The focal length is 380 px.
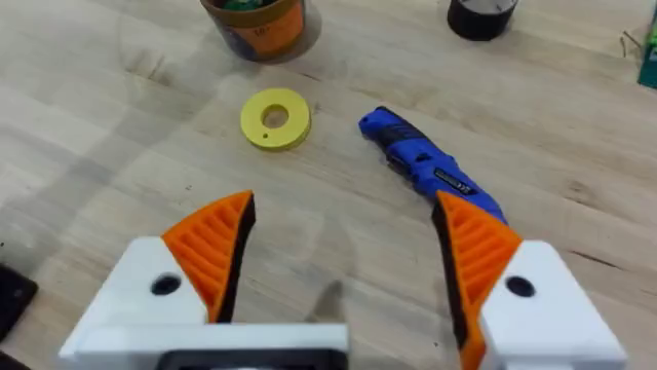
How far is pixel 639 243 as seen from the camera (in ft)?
1.35

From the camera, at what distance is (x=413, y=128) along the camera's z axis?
0.44 m

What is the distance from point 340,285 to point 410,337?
0.294 feet

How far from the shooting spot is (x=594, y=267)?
405 mm

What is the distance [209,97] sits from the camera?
51.8 centimetres

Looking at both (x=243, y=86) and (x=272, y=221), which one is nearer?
(x=272, y=221)

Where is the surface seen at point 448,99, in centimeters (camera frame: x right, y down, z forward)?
(15.2, -10.6, 49.5)

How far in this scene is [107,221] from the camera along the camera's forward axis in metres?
0.46

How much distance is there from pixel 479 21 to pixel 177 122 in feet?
1.40

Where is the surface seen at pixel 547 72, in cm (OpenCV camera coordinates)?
(28.8, -14.4, 50.2)

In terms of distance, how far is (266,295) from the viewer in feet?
1.35

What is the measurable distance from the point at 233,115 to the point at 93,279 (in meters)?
0.26

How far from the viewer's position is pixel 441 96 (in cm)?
49.7

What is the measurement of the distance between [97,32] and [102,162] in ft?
0.76

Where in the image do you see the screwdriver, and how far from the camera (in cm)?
[426,165], 41.9 cm

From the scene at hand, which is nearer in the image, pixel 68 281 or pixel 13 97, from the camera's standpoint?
pixel 68 281

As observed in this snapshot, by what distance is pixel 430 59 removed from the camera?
521 mm

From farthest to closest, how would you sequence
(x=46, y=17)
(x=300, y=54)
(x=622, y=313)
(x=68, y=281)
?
1. (x=46, y=17)
2. (x=300, y=54)
3. (x=68, y=281)
4. (x=622, y=313)
